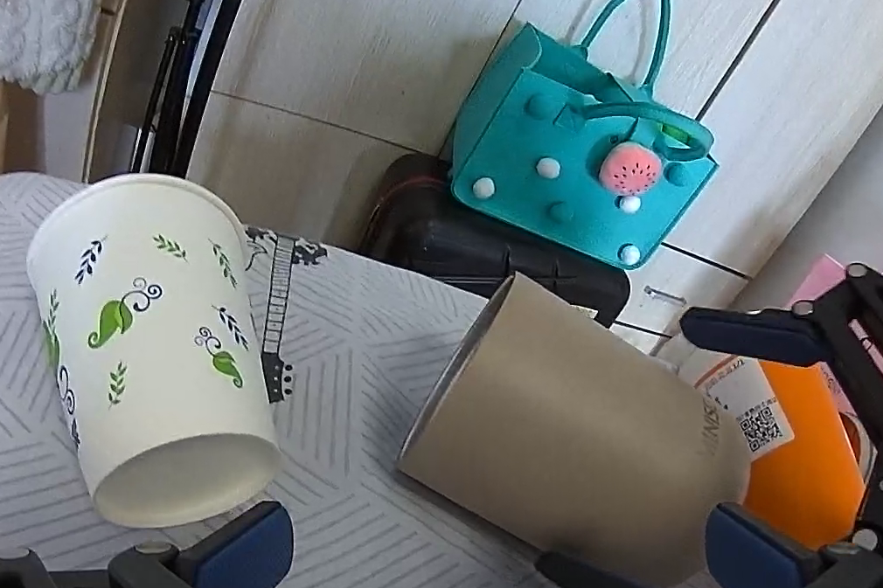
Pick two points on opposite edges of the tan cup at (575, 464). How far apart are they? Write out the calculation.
True size ~ 7.0 cm
Edge pixels: (530, 545), (640, 351)
Size in pixels = sqrt((640 - 530)**2 + (545 - 351)**2) = 223 px
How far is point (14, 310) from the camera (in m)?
0.17
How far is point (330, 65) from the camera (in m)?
0.75
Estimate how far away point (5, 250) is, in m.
0.18
